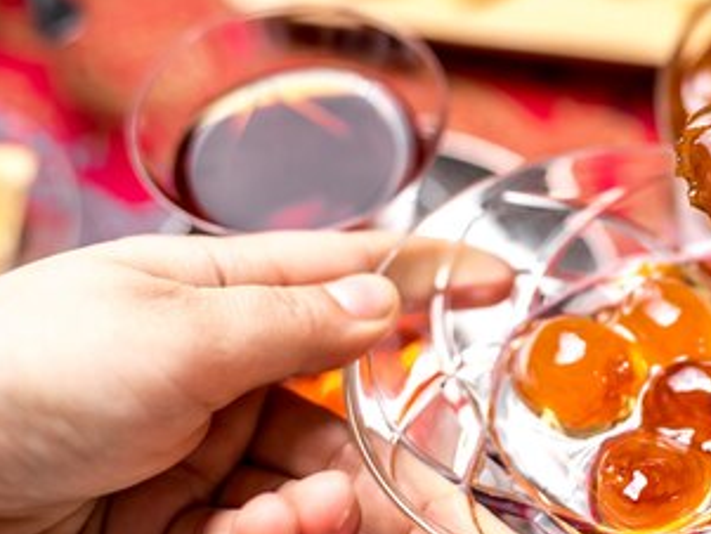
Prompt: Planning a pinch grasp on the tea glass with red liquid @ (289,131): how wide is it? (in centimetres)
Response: 7.8 cm

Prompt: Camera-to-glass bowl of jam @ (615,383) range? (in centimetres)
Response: 48.4 cm

